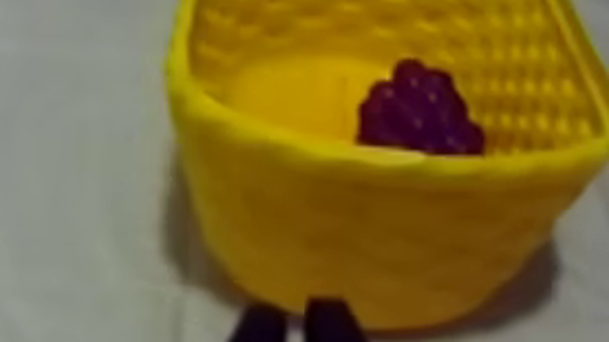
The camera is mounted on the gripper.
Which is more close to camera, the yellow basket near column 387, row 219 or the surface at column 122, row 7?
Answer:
the yellow basket near column 387, row 219
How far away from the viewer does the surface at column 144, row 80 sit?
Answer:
46.3 cm
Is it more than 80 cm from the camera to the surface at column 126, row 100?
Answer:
no
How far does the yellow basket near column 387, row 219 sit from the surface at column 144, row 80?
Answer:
21.6 cm
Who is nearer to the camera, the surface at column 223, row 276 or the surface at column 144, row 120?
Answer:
the surface at column 223, row 276
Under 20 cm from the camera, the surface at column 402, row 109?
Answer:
no
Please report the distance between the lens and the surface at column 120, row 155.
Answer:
41.5 cm
